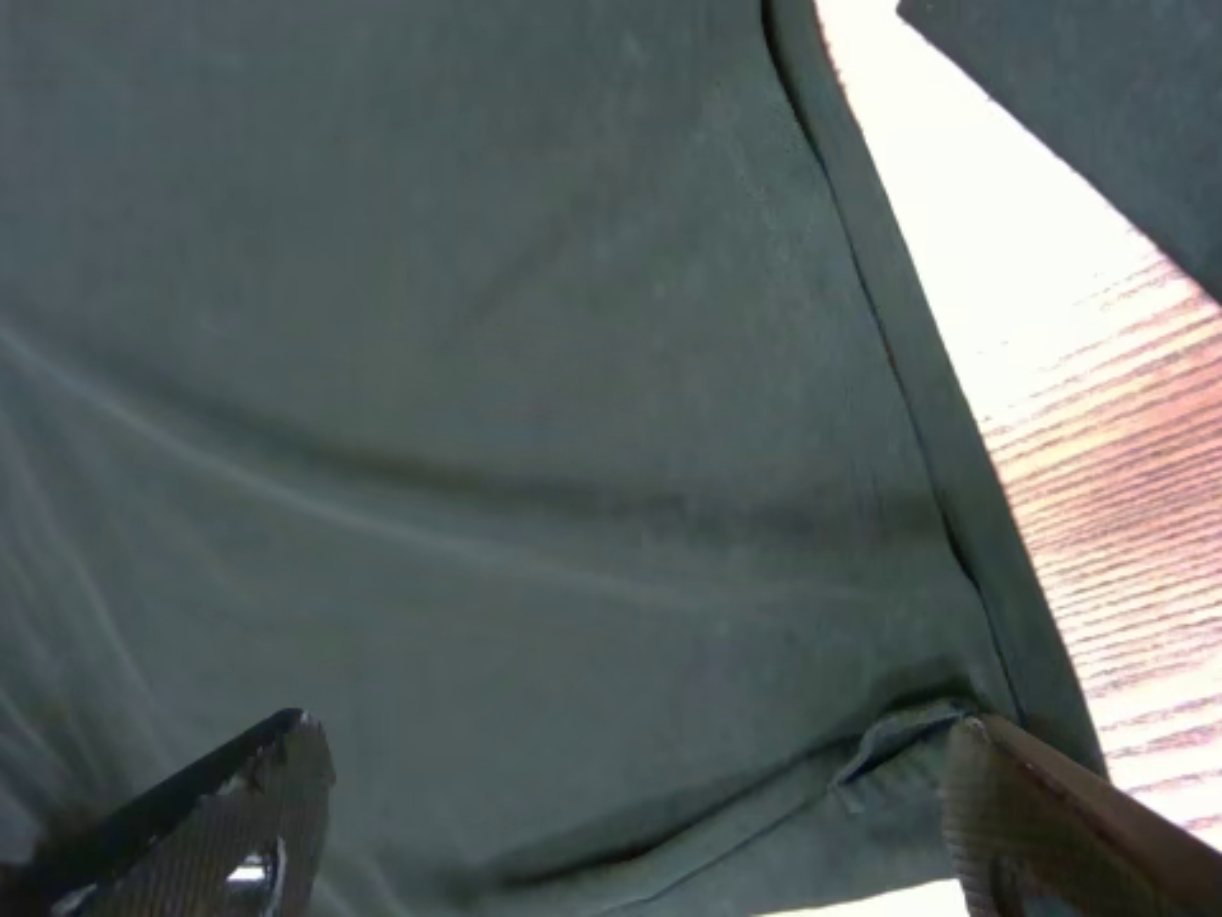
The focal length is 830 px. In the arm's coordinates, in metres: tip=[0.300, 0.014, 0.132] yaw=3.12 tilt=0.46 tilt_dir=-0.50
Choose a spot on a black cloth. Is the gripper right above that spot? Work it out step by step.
Black cloth: at (434, 429)
Where the gripper would land: (850, 480)
Offset right in the picture ≈ -0.139 m
Offset up in the picture ≈ 0.002 m
Picture right, in the arm's axes = (cos(yaw), sin(yaw)) = (cos(3.12), sin(3.12)) = (-1.000, 0.022)
Picture up, in the arm's axes = (-sin(yaw), cos(yaw)) = (-0.022, -1.000)
Move = offset right * picture right + offset up * picture up = -0.139 * (-1.000, 0.022) + 0.002 * (-0.022, -1.000) = (0.139, -0.005) m
Goal = tip + move = (0.300, 0.014) + (0.139, -0.005) = (0.439, 0.009) m
Distance to move = sqrt(0.139^2 + (-0.005)^2) = 0.139 m
Lined up (within 0.02 m)? 0.139 >= 0.02, so no
